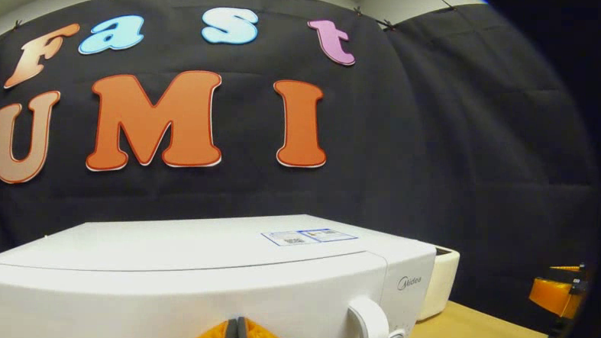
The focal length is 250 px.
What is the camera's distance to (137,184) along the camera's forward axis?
1.690 ft

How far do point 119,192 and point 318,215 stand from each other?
567mm

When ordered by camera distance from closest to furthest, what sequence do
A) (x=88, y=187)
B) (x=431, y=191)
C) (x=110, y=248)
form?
1. (x=110, y=248)
2. (x=88, y=187)
3. (x=431, y=191)

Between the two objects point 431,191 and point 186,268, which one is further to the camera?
point 431,191

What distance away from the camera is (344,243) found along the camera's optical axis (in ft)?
0.713

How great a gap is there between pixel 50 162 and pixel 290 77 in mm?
778

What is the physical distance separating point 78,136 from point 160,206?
337mm

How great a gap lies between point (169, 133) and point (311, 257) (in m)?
0.557

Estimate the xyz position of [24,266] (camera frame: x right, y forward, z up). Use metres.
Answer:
(-0.183, 0.069, -0.066)

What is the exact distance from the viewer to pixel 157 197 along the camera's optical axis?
0.534 m

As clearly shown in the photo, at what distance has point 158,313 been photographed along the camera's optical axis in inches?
3.62

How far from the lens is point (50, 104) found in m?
0.413

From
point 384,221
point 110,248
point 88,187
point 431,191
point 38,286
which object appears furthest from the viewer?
point 431,191

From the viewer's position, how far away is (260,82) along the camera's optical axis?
69.7cm

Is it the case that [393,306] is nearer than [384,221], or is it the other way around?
[393,306]

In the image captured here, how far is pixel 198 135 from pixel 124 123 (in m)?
0.210

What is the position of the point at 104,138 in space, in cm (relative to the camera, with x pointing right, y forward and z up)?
(-49.4, 48.6, 12.0)

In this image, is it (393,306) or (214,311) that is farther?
(393,306)

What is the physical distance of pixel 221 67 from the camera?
25.84 inches

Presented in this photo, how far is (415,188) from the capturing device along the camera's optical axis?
898 mm

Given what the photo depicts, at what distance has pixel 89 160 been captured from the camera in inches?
18.15

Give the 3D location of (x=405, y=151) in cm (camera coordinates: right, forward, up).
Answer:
(40.9, 89.1, 9.2)

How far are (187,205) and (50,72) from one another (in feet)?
2.342
